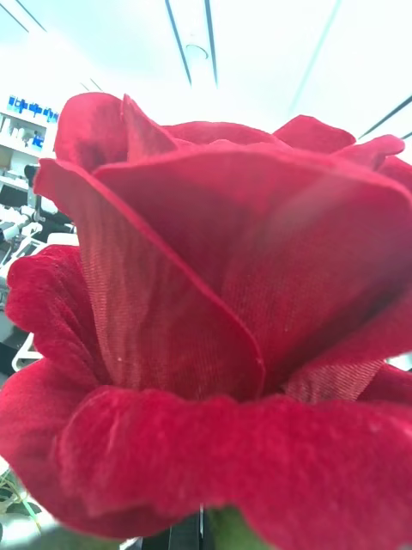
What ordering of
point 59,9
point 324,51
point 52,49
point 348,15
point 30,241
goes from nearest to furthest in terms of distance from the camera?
point 30,241, point 348,15, point 324,51, point 59,9, point 52,49

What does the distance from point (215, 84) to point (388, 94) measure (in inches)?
71.42

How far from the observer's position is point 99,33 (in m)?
3.58

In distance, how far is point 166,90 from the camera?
4258 millimetres

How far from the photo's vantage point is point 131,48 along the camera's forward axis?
367.5cm

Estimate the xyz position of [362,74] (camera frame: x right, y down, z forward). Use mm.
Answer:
(1409, -1786, 2956)

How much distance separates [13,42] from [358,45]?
396.1 centimetres

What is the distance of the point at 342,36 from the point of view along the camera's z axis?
103.91 inches

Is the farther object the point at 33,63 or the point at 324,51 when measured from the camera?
the point at 33,63

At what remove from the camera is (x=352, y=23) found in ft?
8.20

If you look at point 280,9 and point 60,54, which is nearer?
point 280,9

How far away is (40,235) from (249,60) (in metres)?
2.60

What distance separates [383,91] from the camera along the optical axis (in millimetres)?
3071

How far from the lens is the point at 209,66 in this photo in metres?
3.54

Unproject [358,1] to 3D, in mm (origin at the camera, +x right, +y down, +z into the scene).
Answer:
(1078, -1916, 2329)

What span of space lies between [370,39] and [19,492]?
3.39 meters

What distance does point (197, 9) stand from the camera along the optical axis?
9.392 ft

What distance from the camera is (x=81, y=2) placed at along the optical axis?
321.8 cm

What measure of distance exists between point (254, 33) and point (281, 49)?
0.899 ft

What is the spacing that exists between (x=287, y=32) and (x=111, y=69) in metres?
2.41

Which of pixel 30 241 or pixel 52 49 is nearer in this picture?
pixel 30 241

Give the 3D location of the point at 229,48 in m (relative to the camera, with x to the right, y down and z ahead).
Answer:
(0.245, -2.169, 3.188)

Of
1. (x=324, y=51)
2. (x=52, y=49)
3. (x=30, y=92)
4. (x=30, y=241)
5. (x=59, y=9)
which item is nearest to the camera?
(x=30, y=241)
